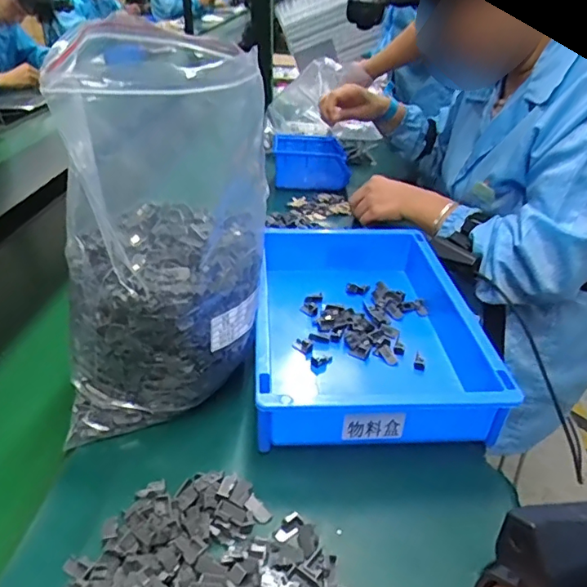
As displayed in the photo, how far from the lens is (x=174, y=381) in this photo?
0.43 meters

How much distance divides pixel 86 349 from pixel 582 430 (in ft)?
4.98

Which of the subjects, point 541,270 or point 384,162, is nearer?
point 541,270

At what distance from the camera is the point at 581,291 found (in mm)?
755

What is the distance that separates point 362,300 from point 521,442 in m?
0.46

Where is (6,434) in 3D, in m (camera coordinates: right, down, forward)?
(-0.243, 0.120, 0.450)

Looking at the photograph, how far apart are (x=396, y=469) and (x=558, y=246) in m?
0.34

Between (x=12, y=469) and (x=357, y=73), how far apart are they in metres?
0.95

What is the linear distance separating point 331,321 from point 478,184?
0.30 meters

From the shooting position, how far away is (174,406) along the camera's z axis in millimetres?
459

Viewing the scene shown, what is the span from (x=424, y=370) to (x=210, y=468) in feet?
0.73

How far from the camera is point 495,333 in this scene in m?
0.77

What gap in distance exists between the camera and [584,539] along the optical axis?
24.3 centimetres

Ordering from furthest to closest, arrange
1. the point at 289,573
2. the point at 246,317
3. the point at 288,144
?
the point at 288,144 → the point at 246,317 → the point at 289,573

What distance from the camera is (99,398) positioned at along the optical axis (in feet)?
1.48

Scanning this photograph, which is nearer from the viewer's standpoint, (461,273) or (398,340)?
(398,340)

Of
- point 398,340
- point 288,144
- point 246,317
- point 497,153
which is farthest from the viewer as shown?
point 288,144

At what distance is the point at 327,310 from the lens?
596 mm

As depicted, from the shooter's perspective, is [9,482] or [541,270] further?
[541,270]

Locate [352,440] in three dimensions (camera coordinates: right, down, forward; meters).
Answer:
(0.049, 0.122, 0.442)

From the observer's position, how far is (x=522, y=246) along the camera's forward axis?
65.1cm

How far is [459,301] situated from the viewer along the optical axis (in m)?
0.53

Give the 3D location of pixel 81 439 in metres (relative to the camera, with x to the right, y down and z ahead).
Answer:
(-0.178, 0.123, 0.447)
